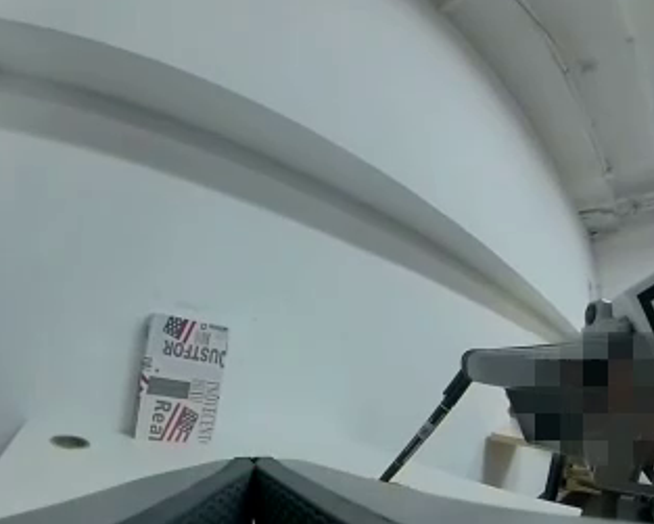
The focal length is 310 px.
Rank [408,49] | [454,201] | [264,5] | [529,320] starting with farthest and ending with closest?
[529,320], [408,49], [454,201], [264,5]

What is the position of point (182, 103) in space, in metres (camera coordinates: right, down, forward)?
(-0.314, -0.378, 0.645)

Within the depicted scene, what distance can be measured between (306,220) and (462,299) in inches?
34.91

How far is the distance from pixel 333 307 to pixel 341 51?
2.610 ft

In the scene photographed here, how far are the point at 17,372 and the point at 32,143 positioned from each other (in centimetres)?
48.1

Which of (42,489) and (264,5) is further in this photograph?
(264,5)

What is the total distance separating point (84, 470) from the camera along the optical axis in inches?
11.48

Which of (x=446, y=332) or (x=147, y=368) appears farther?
(x=446, y=332)

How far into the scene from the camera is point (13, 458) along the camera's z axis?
0.239 metres

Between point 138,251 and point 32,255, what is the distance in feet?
0.715

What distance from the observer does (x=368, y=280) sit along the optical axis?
1.016 m

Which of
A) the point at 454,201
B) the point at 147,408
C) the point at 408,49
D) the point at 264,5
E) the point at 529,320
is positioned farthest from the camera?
the point at 529,320

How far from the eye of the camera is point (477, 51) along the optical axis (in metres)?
2.103

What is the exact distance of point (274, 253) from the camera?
80.4cm

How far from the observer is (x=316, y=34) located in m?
0.870

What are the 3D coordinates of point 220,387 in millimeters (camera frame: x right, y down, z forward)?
(-220, 268, 607)

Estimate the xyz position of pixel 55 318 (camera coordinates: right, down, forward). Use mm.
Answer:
(-505, 98, 446)

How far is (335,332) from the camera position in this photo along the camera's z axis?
0.886 meters

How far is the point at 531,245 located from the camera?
5.824 feet

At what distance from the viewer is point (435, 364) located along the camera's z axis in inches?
46.91

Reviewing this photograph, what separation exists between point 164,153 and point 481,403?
1.681 meters

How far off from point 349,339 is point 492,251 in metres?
0.809

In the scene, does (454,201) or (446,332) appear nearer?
(454,201)
